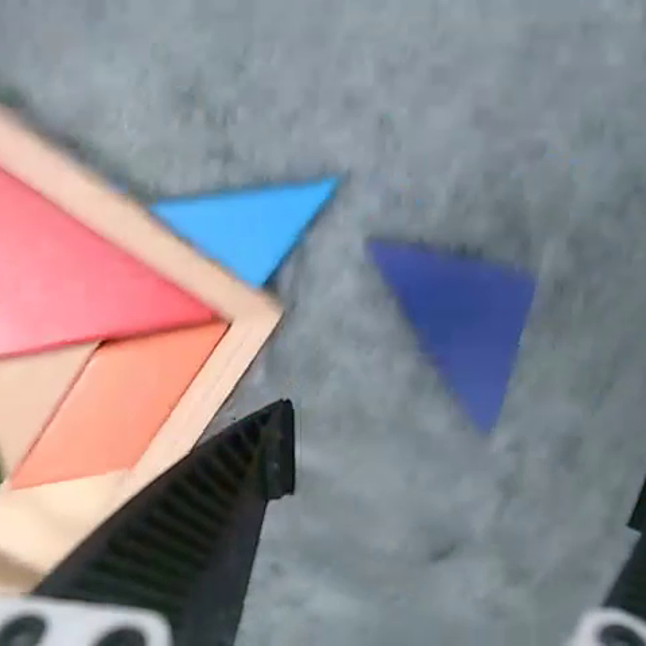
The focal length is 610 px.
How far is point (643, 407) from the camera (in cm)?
18.8
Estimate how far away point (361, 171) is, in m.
0.164
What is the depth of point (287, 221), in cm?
15.7
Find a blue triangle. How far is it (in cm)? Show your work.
Location: (245, 229)
Endpoints: (243, 192), (255, 284)
Apparent size = sqrt((255 - 243)**2 + (284 - 192)**2) = 93 px
Real size ~ 2.4 cm
Depth = focal length * real size / apparent size = 610 * 2.4 / 93 = 15.7 cm
